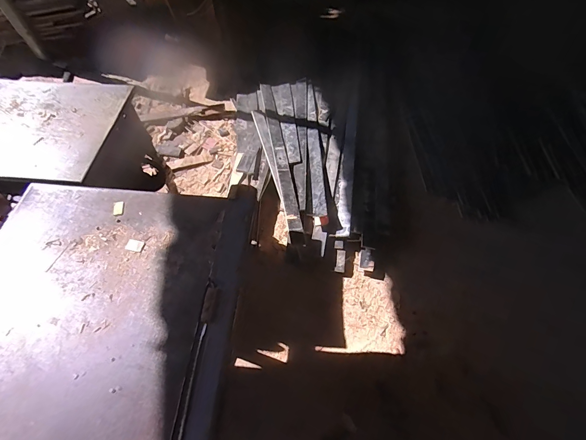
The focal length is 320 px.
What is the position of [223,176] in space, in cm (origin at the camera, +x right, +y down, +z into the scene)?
(-40.1, -25.1, 181.8)

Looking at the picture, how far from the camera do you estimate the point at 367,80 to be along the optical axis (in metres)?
1.980

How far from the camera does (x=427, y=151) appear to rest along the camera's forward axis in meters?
1.862

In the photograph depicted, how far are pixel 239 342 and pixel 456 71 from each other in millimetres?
1914

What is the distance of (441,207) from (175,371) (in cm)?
150.8

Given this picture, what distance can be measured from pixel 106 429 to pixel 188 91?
2.143 metres

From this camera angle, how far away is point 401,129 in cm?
193.0

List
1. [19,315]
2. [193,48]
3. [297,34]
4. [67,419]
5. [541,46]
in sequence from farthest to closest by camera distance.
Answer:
[297,34] > [193,48] > [541,46] > [19,315] > [67,419]

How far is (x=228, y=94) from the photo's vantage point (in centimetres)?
227.3

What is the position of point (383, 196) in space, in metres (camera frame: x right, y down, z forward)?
(0.440, -0.116, 1.532)

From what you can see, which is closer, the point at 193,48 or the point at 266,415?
the point at 266,415

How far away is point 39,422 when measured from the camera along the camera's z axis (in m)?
0.550

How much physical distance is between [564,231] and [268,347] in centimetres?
150.4

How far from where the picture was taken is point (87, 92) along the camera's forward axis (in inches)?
40.72

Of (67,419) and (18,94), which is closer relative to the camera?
(67,419)

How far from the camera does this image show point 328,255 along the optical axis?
1.432 metres

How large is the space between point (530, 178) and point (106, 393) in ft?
6.361

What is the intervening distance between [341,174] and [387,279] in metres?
0.580

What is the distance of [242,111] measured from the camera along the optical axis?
6.609 ft

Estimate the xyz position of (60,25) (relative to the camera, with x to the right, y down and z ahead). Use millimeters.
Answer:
(-1489, -1245, 2023)

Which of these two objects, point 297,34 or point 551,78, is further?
point 297,34

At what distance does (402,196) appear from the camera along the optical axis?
1.687 m

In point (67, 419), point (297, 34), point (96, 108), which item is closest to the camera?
point (67, 419)
